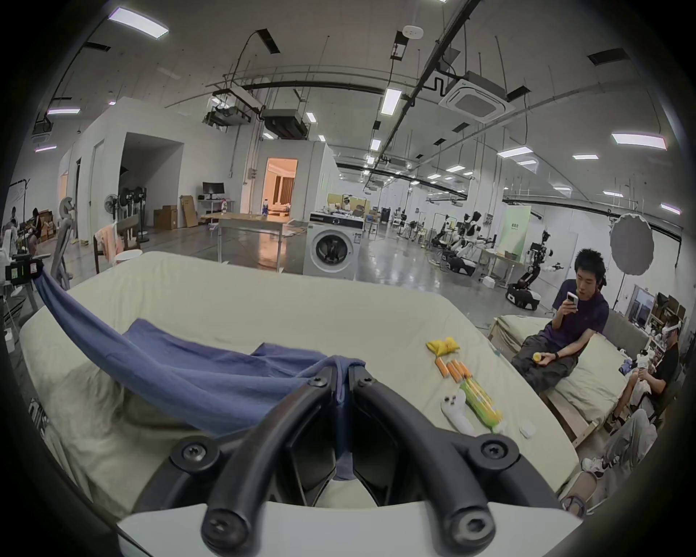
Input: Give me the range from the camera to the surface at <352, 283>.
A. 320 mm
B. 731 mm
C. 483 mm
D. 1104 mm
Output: D. 1104 mm
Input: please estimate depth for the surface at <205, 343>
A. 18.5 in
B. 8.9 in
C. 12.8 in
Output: A. 18.5 in
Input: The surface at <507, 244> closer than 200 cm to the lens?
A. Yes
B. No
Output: B. No
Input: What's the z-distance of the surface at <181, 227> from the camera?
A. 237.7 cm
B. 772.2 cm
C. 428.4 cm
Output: C. 428.4 cm
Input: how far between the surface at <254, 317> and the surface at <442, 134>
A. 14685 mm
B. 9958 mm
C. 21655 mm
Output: B. 9958 mm
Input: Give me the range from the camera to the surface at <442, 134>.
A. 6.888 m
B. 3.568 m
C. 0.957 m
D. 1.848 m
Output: A. 6.888 m
